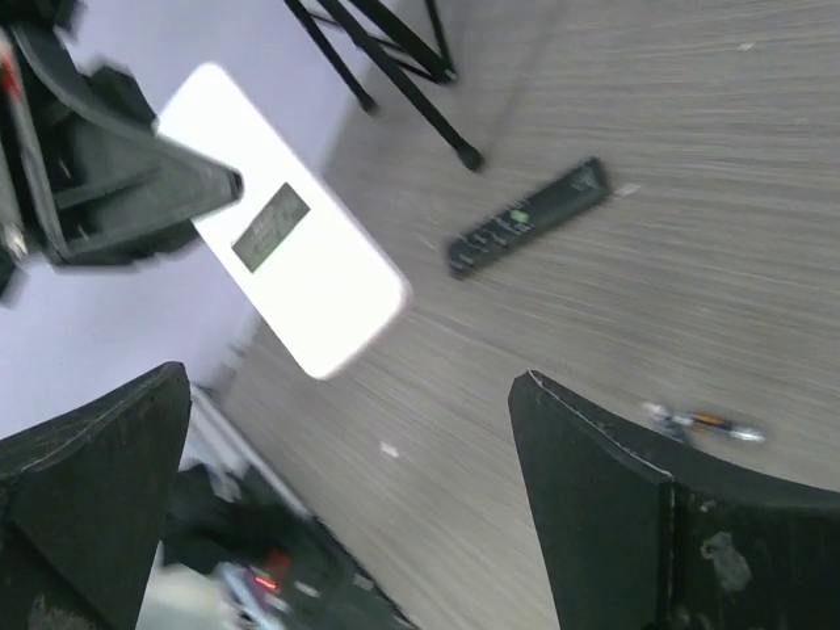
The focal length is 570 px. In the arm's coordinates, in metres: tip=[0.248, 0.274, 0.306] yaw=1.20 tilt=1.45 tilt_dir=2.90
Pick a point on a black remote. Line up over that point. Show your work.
Black remote: at (579, 189)
Spot straight below the gripper: (732, 515)
Gap right in the image ≈ -0.030 m
Gap up in the image ≈ 0.245 m
Image right, in the arm's axes = (cos(yaw), sin(yaw)) = (cos(1.20), sin(1.20)) = (0.362, 0.932)
Image up, in the arm's axes = (-sin(yaw), cos(yaw)) = (-0.932, 0.362)
Move = gap right × image right + gap up × image up = -0.030 × (0.362, 0.932) + 0.245 × (-0.932, 0.362) = (-0.239, 0.061) m
New position = tip + move = (0.248, 0.274) + (-0.239, 0.061) = (0.009, 0.335) m
Distance to move = √((-0.239)² + 0.061²) = 0.247 m
Lined up before moving (within 0.02 m)? 0.247 ≥ 0.02, so no
